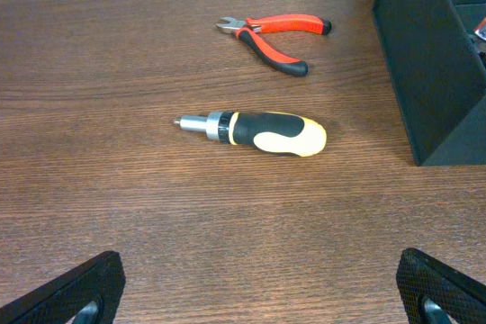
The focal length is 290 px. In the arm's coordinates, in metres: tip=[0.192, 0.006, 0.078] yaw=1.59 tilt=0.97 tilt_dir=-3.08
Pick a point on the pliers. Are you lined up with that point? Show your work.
Pliers: pixel (284, 22)
Going straight down, the gripper lands at: (271, 294)
Offset right in the picture ≈ 0.015 m
Offset up in the picture ≈ 0.237 m
Picture right, in the arm's axes = (cos(yaw), sin(yaw)) = (cos(1.59), sin(1.59)) = (-0.019, 1.000)
Picture up, in the arm's axes = (-sin(yaw), cos(yaw)) = (-1.000, -0.019)
Move = offset right · picture right + offset up · picture up = 0.015 · (-0.019, 1.000) + 0.237 · (-1.000, -0.019) = (-0.237, 0.010) m
Target = tip + move = (0.192, 0.006) + (-0.237, 0.010) = (-0.045, 0.016) m
Length of the move = √((-0.237)² + 0.010²) = 0.237 m
Lined up (within 0.02 m)? 0.237 ≥ 0.02, so no
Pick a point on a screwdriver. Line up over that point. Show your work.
Screwdriver: pixel (281, 133)
Going straight down, the gripper lands at: (271, 294)
Offset right in the picture ≈ 0.008 m
Offset up in the picture ≈ 0.096 m
Picture right, in the arm's axes = (cos(yaw), sin(yaw)) = (cos(1.59), sin(1.59)) = (-0.019, 1.000)
Picture up, in the arm's axes = (-sin(yaw), cos(yaw)) = (-1.000, -0.019)
Move = offset right · picture right + offset up · picture up = 0.008 · (-0.019, 1.000) + 0.096 · (-1.000, -0.019) = (-0.096, 0.006) m
Target = tip + move = (0.192, 0.006) + (-0.096, 0.006) = (0.096, 0.012) m
Length of the move = √((-0.096)² + 0.006²) = 0.096 m
Lined up already (within 0.02 m)? 0.096 ≥ 0.02, so no
